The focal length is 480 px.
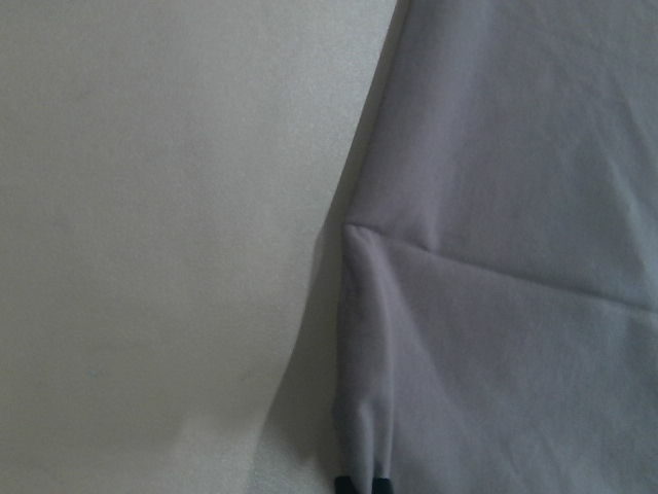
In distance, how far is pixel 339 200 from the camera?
17.8cm

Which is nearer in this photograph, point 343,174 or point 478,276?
point 343,174

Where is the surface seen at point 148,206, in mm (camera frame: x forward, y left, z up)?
(150, 57, 14)

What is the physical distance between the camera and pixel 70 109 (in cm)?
14.2

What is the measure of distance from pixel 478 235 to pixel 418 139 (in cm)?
4.9

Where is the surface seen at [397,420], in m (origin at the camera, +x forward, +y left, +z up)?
(0.175, -0.025, -0.063)

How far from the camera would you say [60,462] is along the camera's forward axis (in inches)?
5.43

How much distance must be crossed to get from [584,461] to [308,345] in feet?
0.504

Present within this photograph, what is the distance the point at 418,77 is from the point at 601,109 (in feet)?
0.361

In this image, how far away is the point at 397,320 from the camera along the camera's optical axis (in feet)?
0.596

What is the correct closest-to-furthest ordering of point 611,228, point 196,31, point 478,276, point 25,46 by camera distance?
1. point 25,46
2. point 196,31
3. point 478,276
4. point 611,228

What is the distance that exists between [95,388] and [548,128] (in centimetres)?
21.4

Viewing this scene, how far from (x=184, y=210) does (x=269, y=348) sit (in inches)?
2.15

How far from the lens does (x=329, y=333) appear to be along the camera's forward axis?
0.571 feet

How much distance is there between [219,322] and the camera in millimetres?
158

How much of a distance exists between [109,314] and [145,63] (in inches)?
3.12

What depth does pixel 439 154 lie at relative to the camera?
0.643 ft

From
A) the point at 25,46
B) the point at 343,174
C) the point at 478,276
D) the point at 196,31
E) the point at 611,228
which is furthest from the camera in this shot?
the point at 611,228

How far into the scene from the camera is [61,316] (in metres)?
0.139

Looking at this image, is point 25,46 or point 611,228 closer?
point 25,46

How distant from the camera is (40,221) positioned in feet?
0.453

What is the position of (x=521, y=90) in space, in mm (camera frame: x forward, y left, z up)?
(217, -87, 73)

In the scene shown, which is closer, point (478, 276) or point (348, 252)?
point (348, 252)
